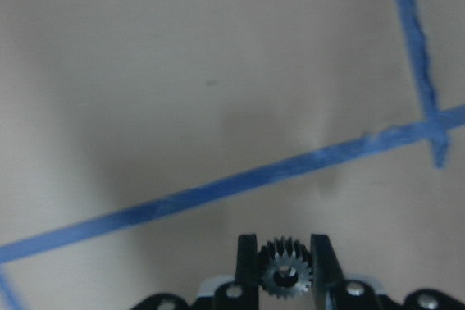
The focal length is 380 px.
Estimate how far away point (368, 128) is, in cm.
18.1
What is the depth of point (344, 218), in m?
0.194
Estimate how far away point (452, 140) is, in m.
0.183
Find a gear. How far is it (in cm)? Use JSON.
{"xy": [283, 257], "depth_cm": 13.7}
